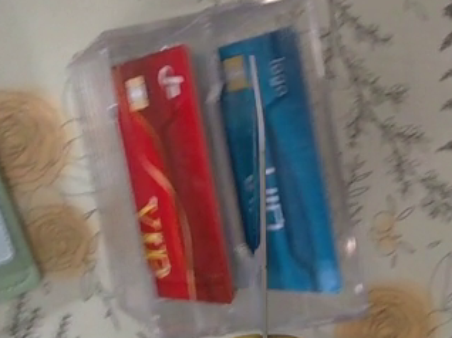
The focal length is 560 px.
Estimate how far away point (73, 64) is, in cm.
21.7
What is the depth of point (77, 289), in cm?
22.1
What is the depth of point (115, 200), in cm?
22.1
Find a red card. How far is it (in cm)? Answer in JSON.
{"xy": [161, 122], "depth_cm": 18.8}
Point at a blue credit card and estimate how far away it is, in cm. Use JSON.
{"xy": [303, 264], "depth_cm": 18.1}
